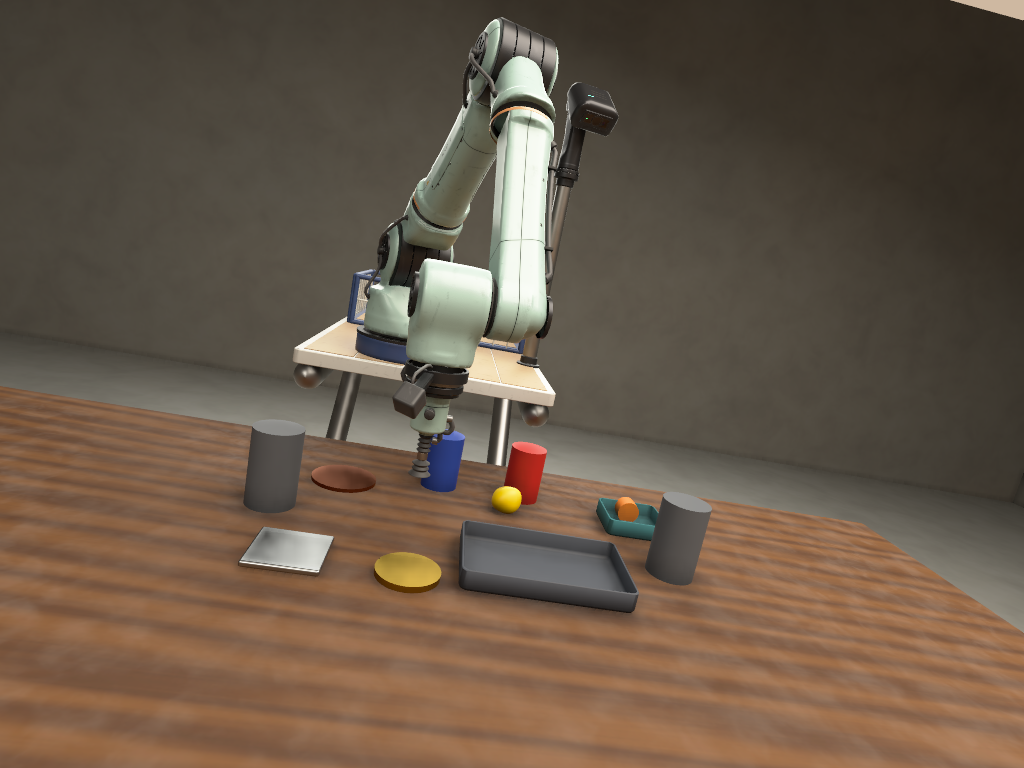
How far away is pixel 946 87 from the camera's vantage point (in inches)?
179.87

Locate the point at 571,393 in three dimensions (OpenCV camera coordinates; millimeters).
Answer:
(466, 74, 4827)

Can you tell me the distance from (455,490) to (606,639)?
1.342 feet

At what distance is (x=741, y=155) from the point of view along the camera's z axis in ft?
14.926

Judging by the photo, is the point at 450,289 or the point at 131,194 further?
the point at 131,194

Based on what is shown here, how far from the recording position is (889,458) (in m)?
5.178

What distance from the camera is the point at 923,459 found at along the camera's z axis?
17.081 feet

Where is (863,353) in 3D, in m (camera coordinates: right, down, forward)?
(2.826, -0.245, 4.959)

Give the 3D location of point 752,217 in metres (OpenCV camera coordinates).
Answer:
(1.814, -1.256, 4.653)

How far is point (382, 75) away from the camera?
423.5cm

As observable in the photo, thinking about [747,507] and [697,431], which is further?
[697,431]

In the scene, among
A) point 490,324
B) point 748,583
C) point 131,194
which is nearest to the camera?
point 490,324

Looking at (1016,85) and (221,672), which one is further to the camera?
(1016,85)

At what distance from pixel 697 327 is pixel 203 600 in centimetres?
458.0

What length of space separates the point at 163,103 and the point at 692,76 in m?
3.660

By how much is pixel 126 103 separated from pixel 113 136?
0.237 metres

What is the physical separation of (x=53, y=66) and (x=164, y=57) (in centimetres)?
71.3

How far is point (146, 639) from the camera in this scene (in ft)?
1.804

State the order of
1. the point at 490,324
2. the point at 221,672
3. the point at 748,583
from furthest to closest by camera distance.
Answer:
the point at 748,583, the point at 490,324, the point at 221,672

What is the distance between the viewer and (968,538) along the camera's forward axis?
4.085 meters

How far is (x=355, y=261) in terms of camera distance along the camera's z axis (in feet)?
14.701

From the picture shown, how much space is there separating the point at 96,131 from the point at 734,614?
498.6 cm

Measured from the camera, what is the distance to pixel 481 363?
4.180ft
